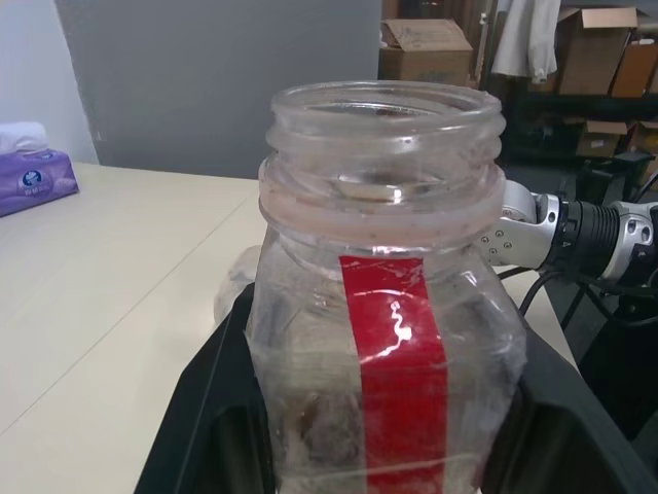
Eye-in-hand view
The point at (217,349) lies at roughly 6.8 centimeters from the camera.
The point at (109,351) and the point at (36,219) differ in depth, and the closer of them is the point at (109,351).
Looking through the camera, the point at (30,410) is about 28.9 centimeters away.
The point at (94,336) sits 35.7 centimeters from the camera.
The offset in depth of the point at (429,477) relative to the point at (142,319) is -31.5 centimeters.
